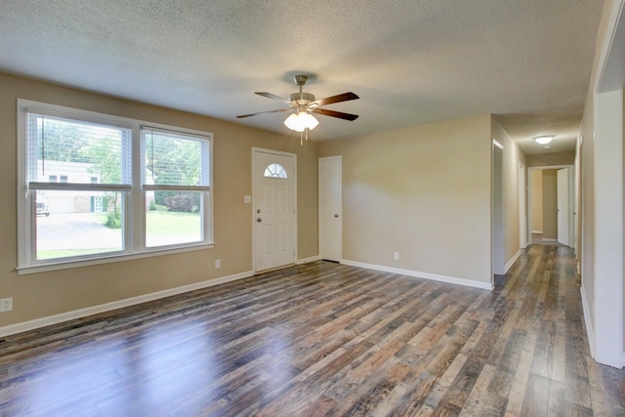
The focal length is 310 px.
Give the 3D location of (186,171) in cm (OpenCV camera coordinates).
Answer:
(-178, -52, 431)

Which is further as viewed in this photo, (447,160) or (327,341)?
(447,160)

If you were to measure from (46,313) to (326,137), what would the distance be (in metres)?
4.73

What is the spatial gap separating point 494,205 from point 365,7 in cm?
429

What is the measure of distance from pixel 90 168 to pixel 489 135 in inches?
199

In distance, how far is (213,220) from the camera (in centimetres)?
459

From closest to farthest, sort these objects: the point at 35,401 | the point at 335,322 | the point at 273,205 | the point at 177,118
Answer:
the point at 35,401 → the point at 335,322 → the point at 177,118 → the point at 273,205

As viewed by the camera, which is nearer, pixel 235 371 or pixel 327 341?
pixel 235 371

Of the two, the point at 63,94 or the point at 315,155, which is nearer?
the point at 63,94

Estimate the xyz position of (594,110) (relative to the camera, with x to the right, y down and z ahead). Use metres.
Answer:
(2.24, -0.77, 2.43)

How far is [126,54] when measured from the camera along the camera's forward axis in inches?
100

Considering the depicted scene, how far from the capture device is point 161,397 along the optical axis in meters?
2.00

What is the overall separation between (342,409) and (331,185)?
4.65 m

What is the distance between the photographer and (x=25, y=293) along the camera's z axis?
9.98 feet

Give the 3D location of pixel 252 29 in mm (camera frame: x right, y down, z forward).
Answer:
(-426, -1269, 2174)

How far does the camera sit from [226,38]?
2299 millimetres

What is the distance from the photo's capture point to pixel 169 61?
2.67 meters

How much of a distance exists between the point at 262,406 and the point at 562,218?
9342mm

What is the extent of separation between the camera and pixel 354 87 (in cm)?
328

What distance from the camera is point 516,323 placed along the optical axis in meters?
3.15

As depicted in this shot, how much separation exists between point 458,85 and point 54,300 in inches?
189

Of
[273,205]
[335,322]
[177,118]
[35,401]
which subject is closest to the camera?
[35,401]

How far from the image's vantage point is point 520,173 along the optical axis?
7.16m
